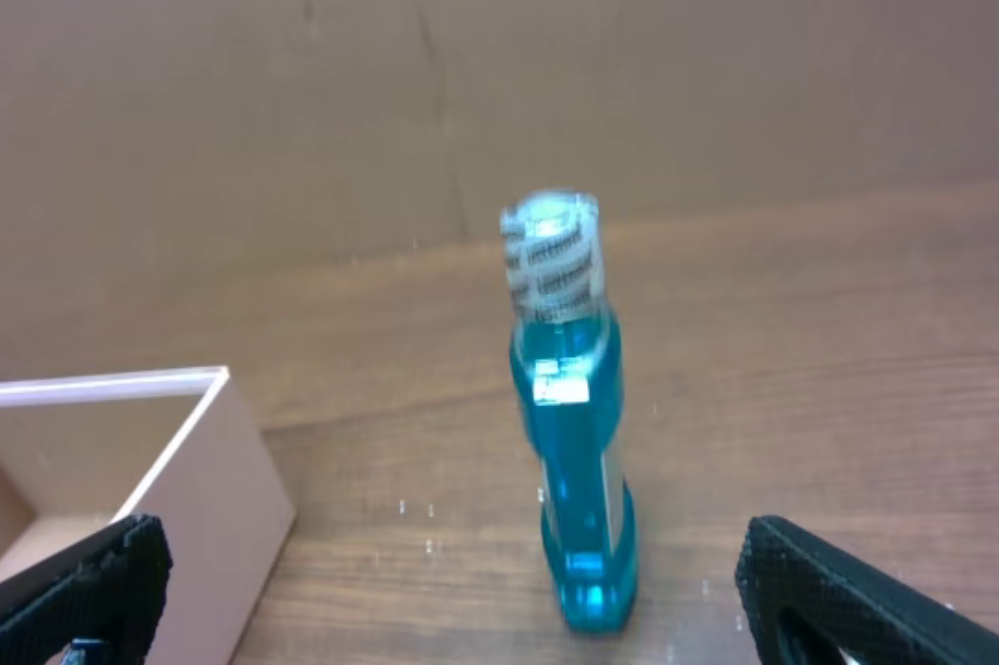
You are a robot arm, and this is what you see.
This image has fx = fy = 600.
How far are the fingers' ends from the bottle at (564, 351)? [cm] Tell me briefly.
Distance from the fingertips to the bottle: 10.4cm.
